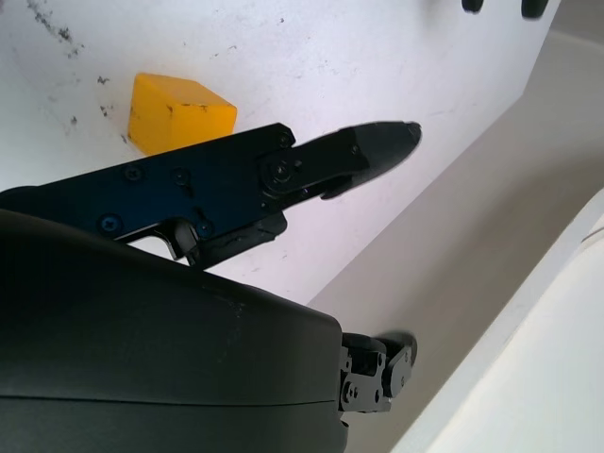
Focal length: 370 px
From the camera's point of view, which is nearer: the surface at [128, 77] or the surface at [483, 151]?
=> The nearer to the camera, of the surface at [128, 77] and the surface at [483, 151], is the surface at [128, 77].
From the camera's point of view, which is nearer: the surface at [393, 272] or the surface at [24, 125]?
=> The nearer to the camera, of the surface at [393, 272] and the surface at [24, 125], is the surface at [24, 125].
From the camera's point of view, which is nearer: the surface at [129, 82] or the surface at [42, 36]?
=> The nearer to the camera, of the surface at [129, 82] and the surface at [42, 36], is the surface at [42, 36].
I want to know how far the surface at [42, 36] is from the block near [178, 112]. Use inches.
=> The surface at [42, 36] and the block near [178, 112] sit about 2.9 inches from each other.
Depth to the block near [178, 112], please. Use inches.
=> The depth of the block near [178, 112] is 8.6 inches.
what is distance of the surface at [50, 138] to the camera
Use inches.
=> From the viewpoint of this photo, the surface at [50, 138] is 8.8 inches away.
